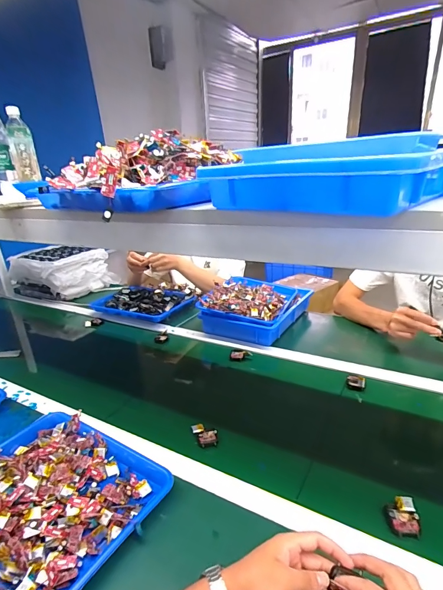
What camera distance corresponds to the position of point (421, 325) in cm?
81.1

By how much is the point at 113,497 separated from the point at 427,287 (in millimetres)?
963

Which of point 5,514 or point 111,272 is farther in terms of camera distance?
point 111,272

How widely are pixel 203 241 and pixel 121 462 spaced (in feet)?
1.316

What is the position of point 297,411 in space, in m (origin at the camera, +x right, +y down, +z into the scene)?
(0.278, 0.431, 1.246)

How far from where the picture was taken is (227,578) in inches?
13.39

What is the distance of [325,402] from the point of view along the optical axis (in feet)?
3.910

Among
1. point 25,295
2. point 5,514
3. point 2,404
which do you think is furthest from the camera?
point 25,295

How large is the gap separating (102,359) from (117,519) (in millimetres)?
1617

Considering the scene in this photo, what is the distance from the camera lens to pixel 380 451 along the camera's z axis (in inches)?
39.50

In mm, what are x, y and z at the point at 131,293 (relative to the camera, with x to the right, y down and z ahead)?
(-324, 1, 1244)

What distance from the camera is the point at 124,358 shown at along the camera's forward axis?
2111 mm

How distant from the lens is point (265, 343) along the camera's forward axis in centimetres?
92.5

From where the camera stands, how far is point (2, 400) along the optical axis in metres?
0.728

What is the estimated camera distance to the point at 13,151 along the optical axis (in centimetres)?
90.0

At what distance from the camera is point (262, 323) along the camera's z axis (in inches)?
36.76

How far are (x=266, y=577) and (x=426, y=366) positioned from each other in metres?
0.708

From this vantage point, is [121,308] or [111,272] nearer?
[121,308]

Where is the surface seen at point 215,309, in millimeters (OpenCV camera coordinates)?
(-20, 43, 966)

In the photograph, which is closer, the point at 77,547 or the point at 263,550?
the point at 263,550

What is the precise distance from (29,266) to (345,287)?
1.170 metres

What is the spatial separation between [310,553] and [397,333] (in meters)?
0.619

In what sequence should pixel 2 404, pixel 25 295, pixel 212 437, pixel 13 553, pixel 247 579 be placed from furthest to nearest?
pixel 25 295 → pixel 2 404 → pixel 212 437 → pixel 13 553 → pixel 247 579
